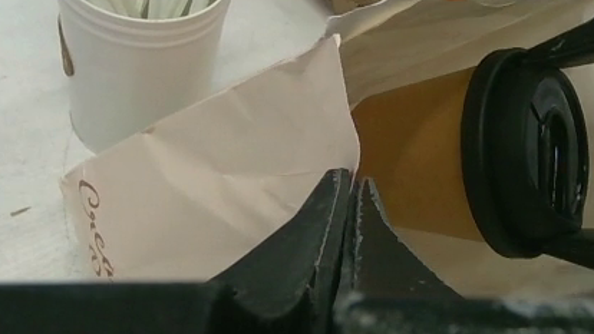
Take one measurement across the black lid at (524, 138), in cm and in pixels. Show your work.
Actual size: about 8.2 cm
Edge pixels: (524, 50), (524, 255)
Size in pixels = 255 - 50 = 205 px
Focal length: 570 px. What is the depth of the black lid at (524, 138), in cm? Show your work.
Depth = focal length * actual size / size in pixels = 570 * 8.2 / 205 = 22.8 cm
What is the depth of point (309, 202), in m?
0.12
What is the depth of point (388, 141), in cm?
23.2
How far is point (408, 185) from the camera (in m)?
0.23
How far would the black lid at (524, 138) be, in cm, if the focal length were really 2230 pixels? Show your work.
Depth = focal length * actual size / size in pixels = 2230 * 8.2 / 205 = 89.2 cm
